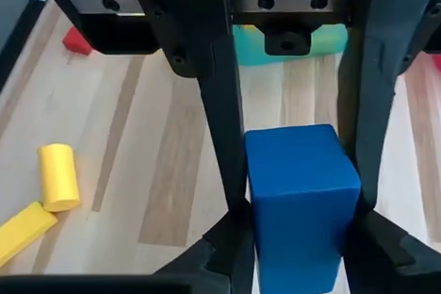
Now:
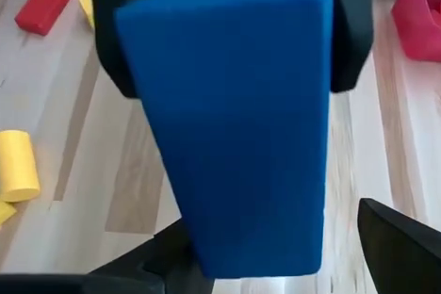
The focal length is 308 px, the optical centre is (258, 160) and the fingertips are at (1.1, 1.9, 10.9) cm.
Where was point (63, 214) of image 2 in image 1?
[100, 224]
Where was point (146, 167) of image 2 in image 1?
[177, 181]
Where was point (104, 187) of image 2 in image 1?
[138, 199]
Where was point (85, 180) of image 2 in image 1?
[121, 192]
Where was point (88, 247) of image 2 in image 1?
[122, 257]
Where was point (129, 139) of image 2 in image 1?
[163, 153]
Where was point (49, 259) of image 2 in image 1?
[87, 266]
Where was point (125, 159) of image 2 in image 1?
[159, 172]
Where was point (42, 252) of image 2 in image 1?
[81, 259]
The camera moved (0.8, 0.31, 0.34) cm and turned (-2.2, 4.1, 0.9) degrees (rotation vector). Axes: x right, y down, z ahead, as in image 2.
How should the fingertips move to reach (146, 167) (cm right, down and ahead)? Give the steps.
Match in image 1: (177, 181)
Lens distortion: small
With the camera's turn undone = (177, 181) rotated by (2.2, -4.1, -0.9) degrees = (153, 171)
Disparity in x = 153 − 146 = 7 px, too small to triangulate
Depth by eye ≈ 31.9 cm
Right of the camera = (x − centre x) × depth ÷ focal length = (146 − 258) × 31.9 ÷ 308 = -11.6 cm
Down from the camera = (y − centre y) × depth ÷ focal length = (167 − 160) × 31.9 ÷ 308 = 0.7 cm
From the fingertips = (right, down, depth) − fingertips = (-11.6, 0.7, 31.9) − (1.1, 1.9, 10.9) = (-12.7, -1.2, 21.0) cm
Between the fingers? no
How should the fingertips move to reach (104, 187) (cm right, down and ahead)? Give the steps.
Match in image 1: (138, 199)
Lens distortion: small
With the camera's turn undone = (138, 199) rotated by (2.2, -4.1, -0.9) degrees = (113, 190)
Disparity in x = 113 − 104 = 9 px, too small to triangulate
Depth by eye ≈ 30.3 cm
Right of the camera ≈ -15.3 cm
Down from the camera ≈ 2.6 cm
From the fingertips = (right, down, depth) − fingertips = (-15.3, 2.6, 30.3) − (1.1, 1.9, 10.9) = (-16.4, 0.7, 19.4) cm
Between the fingers? no
